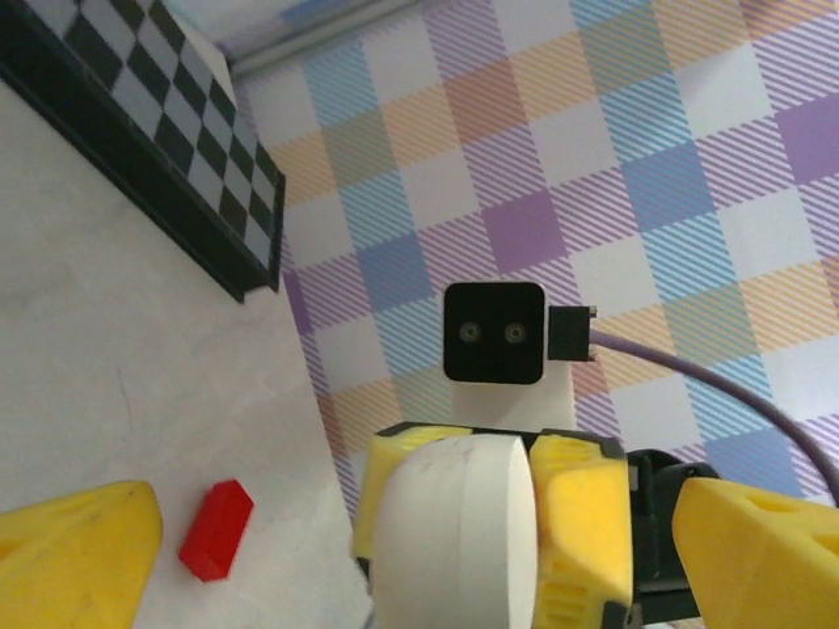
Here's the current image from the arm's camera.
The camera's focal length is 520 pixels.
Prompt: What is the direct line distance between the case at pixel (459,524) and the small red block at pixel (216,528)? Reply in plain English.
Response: About 0.326 metres apart.

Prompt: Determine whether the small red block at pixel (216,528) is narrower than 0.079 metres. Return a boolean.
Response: true

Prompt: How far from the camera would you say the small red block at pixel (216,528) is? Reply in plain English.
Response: Looks like 0.354 metres.

